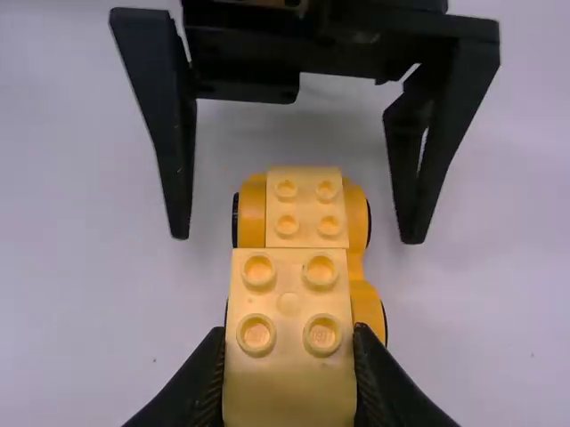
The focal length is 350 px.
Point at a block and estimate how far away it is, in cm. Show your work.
Location: (289, 358)
Edge pixels: (226, 337), (351, 337)
Apparent size = 351 - 226 = 125 px
Real size ~ 3.1 cm
Depth = focal length * real size / apparent size = 350 * 3.1 / 125 = 8.7 cm
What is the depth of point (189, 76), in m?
0.146
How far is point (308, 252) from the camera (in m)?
0.098
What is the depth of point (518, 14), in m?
0.290
